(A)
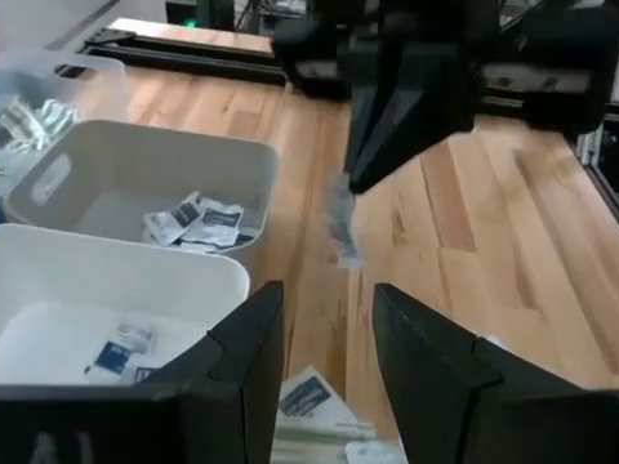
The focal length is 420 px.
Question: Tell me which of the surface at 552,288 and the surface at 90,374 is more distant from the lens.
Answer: The surface at 552,288

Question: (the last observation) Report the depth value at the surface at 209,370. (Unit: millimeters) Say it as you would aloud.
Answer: Sixty-two millimetres

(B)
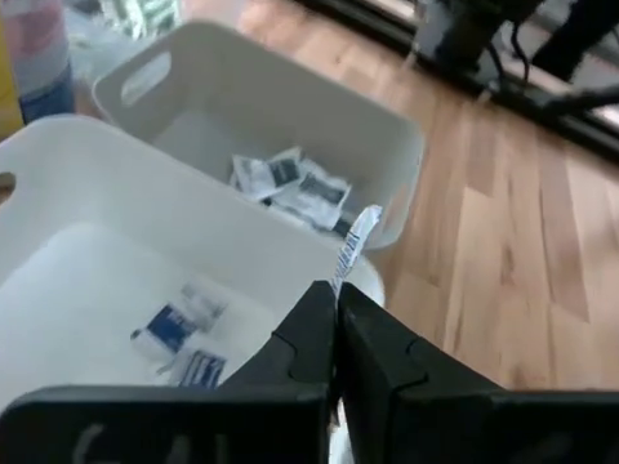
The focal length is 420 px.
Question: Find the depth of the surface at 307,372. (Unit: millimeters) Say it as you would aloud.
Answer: Sixty-two millimetres

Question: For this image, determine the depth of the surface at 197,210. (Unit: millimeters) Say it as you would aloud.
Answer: Two hundred twenty-eight millimetres

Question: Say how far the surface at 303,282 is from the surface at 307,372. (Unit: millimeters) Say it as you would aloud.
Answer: One hundred seventy-six millimetres

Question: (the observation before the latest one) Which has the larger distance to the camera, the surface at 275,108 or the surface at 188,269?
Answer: The surface at 275,108

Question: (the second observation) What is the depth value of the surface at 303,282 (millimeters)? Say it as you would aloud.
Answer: Two hundred thirty-eight millimetres

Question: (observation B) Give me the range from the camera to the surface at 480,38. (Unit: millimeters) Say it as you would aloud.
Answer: Five hundred twenty-one millimetres

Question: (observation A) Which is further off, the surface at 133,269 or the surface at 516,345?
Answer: The surface at 516,345

